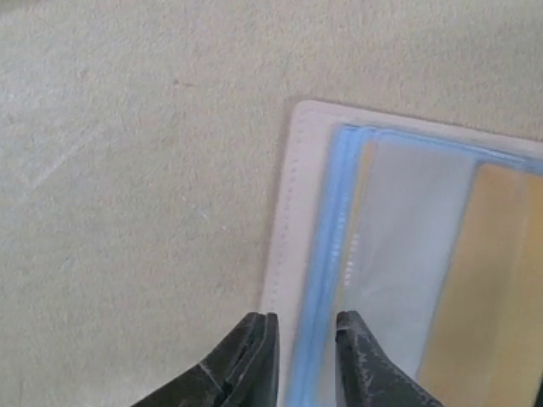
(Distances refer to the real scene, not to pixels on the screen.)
d(the spot at x=328, y=276, the spot at x=255, y=88): 62 mm
distance from the spot at x=351, y=331 to the spot at x=303, y=85: 88 mm
which nearer the spot at x=351, y=331 vs the spot at x=262, y=166: The spot at x=351, y=331
depth reading for the spot at x=255, y=88: 185 mm
measured depth of the spot at x=303, y=85: 186 mm
the spot at x=290, y=317 range from camera: 193 mm
